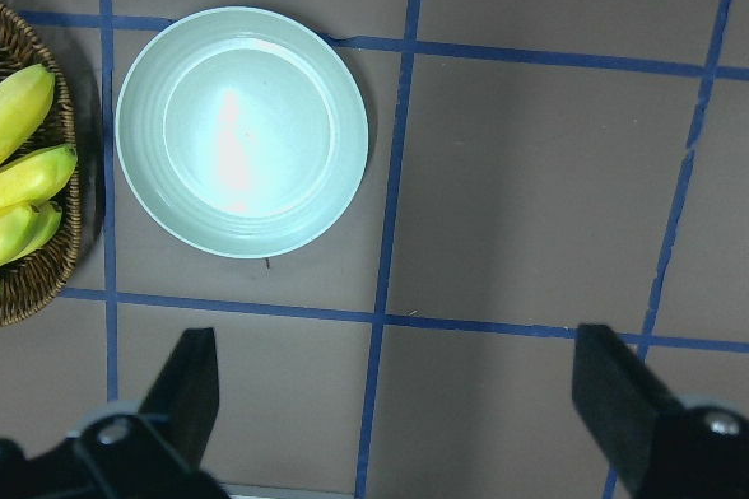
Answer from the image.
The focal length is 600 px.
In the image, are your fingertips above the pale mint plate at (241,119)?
No

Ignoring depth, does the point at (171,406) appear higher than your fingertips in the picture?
No

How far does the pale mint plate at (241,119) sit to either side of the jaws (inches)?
Left: 4.2 inches

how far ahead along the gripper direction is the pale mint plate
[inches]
Approximately 12.9 inches

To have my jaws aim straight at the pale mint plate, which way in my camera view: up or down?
Up

